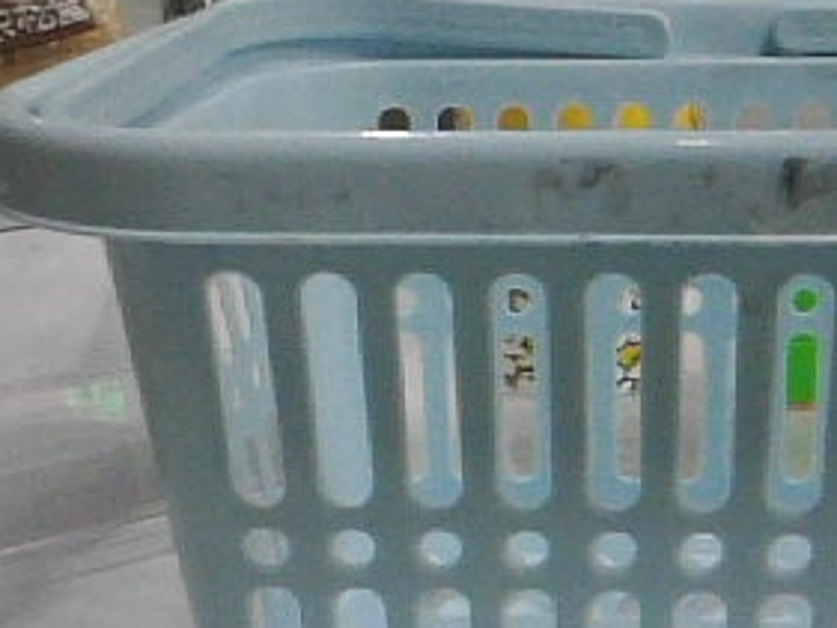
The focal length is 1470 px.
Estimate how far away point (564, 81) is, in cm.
46.5
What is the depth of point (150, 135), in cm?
26.3
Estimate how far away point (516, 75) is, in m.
0.465
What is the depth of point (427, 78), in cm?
46.6
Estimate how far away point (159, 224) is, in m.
0.267
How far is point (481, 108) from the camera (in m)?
0.468
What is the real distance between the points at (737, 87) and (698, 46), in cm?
1.9
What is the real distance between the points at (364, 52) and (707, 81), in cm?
11.0
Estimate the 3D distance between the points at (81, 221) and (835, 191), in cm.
13.9
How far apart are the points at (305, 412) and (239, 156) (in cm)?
6.1
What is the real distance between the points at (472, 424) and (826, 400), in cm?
7.3
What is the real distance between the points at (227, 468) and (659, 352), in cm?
9.6
